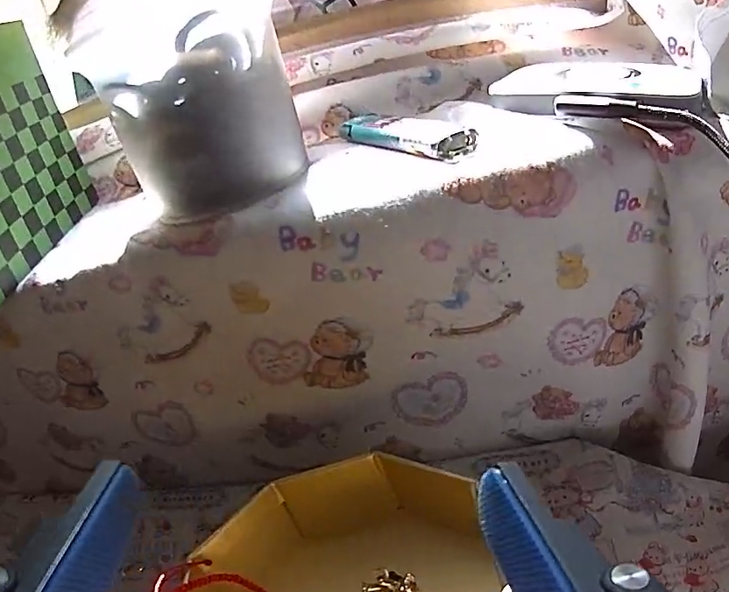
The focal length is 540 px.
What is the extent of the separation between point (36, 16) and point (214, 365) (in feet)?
0.79

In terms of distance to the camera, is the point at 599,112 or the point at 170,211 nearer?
the point at 599,112

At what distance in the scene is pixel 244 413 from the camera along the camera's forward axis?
9.76 inches

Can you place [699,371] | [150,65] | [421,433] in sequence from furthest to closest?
[421,433], [699,371], [150,65]

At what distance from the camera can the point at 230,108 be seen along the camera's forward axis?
0.20 m

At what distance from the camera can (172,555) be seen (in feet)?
0.77

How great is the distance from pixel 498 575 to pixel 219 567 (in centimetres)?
11.5

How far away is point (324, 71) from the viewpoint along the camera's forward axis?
0.909ft

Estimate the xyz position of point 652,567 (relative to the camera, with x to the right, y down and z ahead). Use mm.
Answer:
(125, 111, 182)

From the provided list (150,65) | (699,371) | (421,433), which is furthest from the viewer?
(421,433)

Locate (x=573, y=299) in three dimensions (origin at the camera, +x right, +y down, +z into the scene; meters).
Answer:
(0.086, 0.001, 0.209)

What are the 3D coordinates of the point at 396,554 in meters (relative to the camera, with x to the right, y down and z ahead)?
(0.015, 0.109, 0.209)

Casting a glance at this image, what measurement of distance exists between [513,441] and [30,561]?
0.23m

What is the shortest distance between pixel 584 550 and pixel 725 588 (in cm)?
16.3

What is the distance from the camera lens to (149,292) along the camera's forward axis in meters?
0.22

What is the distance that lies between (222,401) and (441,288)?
0.382 ft

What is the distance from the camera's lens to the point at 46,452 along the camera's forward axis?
271 millimetres

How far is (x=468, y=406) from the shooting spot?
0.25m

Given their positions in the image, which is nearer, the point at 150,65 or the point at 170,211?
the point at 150,65

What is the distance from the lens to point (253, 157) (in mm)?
213

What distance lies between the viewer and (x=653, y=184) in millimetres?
187

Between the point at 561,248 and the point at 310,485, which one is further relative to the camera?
the point at 310,485

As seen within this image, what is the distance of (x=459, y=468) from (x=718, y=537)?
0.14m
